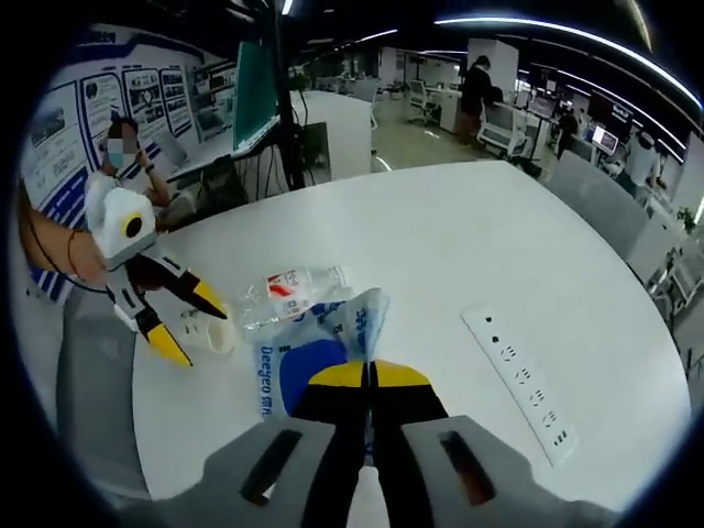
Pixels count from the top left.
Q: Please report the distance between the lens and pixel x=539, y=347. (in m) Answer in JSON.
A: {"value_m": 0.253}
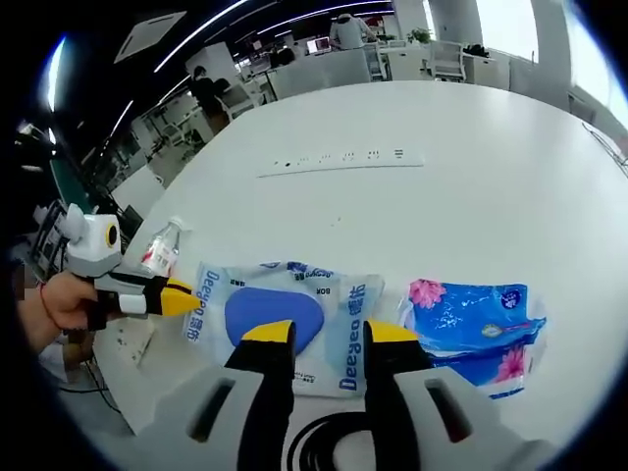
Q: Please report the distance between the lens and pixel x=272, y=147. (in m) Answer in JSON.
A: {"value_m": 0.441}
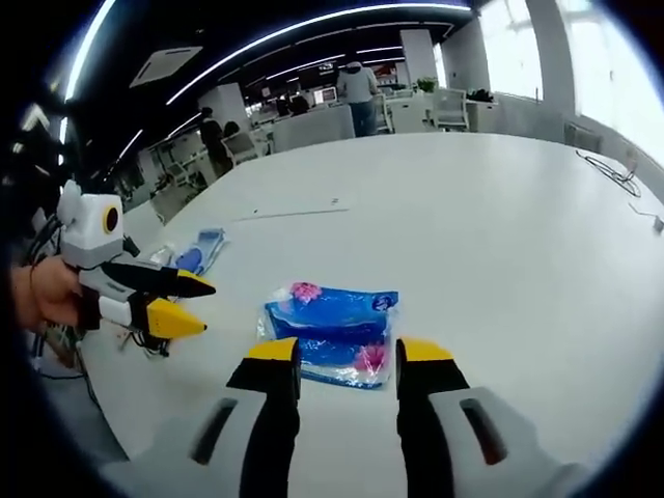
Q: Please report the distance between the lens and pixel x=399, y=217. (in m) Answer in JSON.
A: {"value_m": 0.351}
